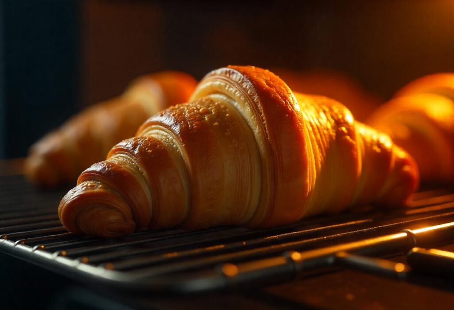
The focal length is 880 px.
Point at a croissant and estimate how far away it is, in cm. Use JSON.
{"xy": [238, 161], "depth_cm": 30.3}
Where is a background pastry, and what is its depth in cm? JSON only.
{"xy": [102, 128], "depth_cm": 46.5}
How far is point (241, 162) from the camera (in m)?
0.303
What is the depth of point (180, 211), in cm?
30.0
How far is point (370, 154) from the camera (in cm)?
34.2
